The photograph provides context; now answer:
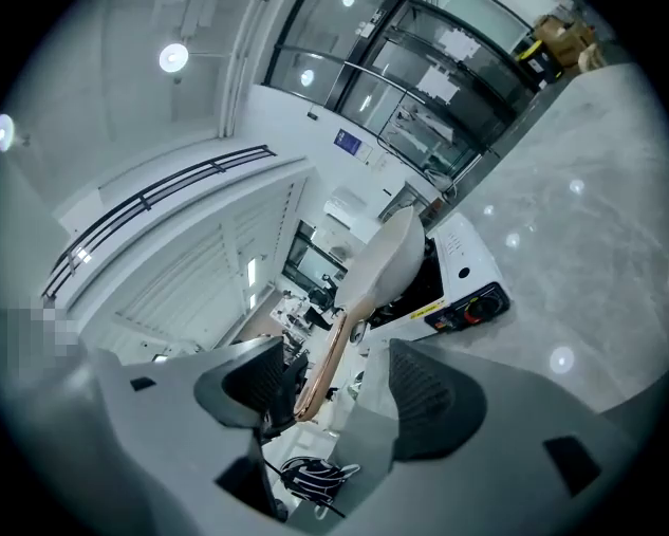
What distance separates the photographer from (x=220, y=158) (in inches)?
79.17

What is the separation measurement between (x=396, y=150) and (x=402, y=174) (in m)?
0.406

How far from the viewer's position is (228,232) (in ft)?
7.048

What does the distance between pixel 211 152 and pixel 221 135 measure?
2.477 feet

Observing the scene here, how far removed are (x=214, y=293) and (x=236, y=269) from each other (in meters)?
0.690

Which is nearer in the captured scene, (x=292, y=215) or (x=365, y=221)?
(x=365, y=221)

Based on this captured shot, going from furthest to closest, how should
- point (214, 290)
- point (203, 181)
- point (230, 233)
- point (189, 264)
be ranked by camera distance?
1. point (214, 290)
2. point (230, 233)
3. point (189, 264)
4. point (203, 181)

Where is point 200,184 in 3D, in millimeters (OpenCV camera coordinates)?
(-1508, -928, 1354)

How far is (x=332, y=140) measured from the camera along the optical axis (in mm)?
2246

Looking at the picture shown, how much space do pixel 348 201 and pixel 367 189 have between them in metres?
0.398

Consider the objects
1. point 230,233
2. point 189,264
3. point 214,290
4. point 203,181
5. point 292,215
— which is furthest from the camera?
point 292,215

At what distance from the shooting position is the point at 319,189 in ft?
9.776

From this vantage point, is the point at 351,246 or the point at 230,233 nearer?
the point at 230,233

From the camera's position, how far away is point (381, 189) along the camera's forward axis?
8.207 ft

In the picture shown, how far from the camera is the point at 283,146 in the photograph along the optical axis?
8.541ft

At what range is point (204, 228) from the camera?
4.740 feet

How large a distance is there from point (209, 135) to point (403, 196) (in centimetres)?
401.2

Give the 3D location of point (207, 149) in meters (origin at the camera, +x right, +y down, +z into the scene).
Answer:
(-2.433, -2.251, 2.139)

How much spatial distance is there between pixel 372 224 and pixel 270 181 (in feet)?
5.583

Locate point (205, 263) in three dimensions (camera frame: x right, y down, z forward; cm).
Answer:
(-201.5, -5.6, 211.0)

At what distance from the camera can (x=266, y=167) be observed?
6.604 feet

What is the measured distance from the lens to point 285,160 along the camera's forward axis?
2274mm
